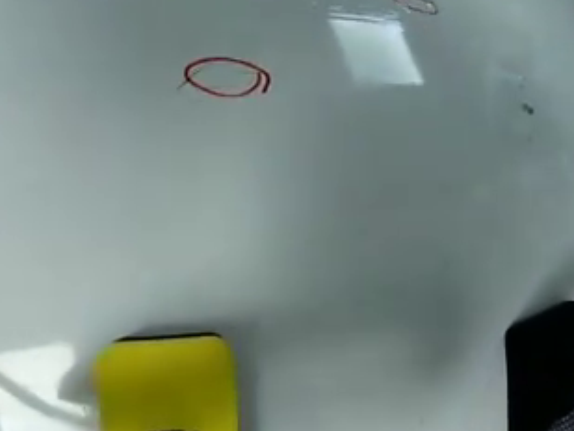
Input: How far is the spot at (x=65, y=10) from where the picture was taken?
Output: Its depth is about 6.6 in.
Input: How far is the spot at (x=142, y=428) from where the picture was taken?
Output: Its depth is about 4.4 in.
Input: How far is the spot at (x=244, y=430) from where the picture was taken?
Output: Its depth is about 5.7 in.
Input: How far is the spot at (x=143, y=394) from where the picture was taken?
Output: Its depth is about 4.6 in.
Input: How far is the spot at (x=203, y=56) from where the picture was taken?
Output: Its depth is about 7.0 in.
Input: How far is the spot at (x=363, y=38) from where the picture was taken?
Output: Its depth is about 8.0 in.
